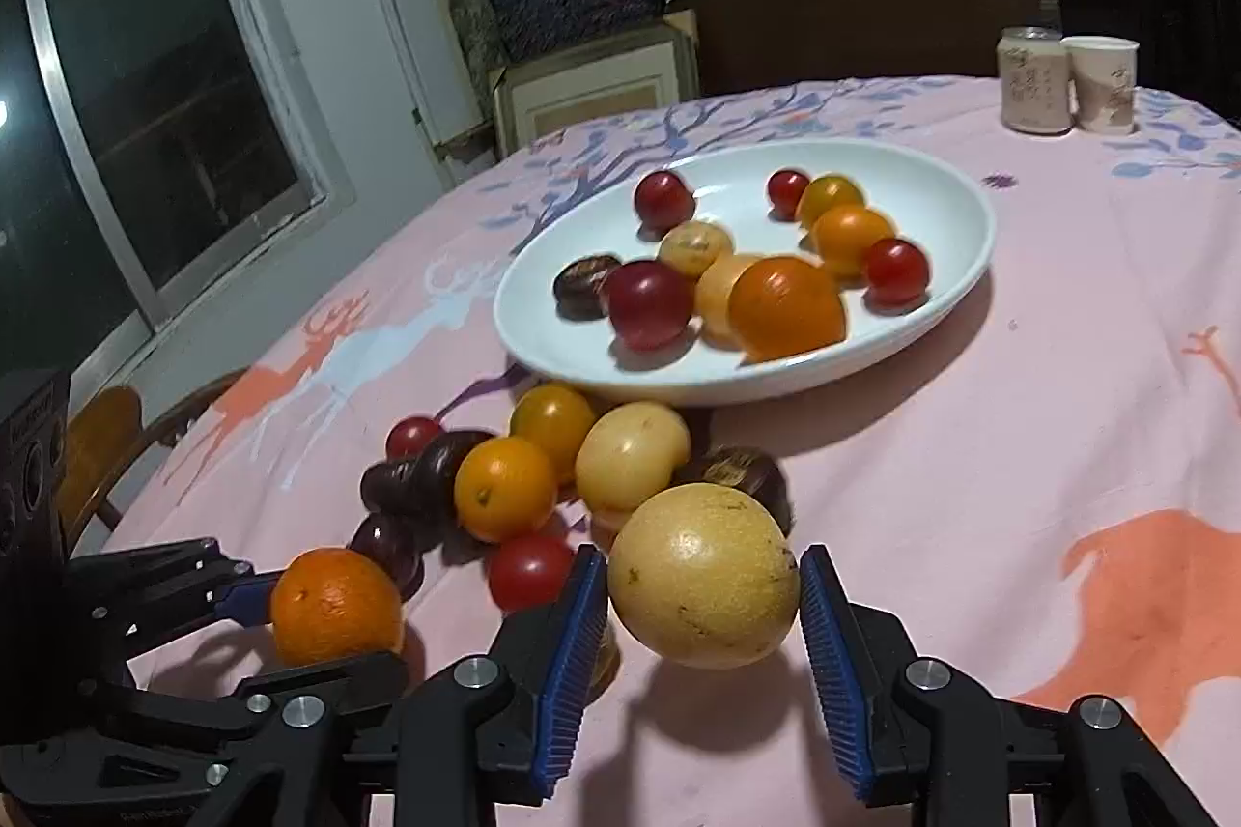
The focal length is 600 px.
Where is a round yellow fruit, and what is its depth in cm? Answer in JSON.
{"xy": [701, 574], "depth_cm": 10.9}
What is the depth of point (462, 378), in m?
0.309
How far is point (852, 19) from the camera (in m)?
1.112
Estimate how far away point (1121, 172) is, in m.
0.328
